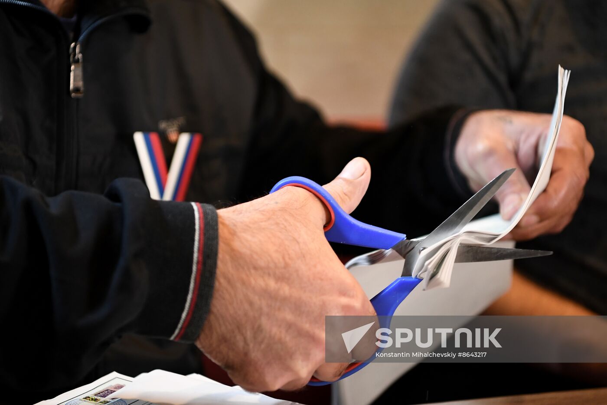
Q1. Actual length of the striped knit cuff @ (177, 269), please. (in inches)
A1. It's 3.2 in long.

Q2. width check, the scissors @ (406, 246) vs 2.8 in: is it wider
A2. Yes

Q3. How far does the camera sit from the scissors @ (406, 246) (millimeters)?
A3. Maybe 527 mm.

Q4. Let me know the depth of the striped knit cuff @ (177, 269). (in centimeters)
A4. The depth is 46.3 cm.

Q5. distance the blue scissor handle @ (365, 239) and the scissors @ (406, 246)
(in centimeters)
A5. I get 2.8 cm.

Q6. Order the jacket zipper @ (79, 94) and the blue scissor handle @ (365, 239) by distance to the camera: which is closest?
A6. Closer: the blue scissor handle

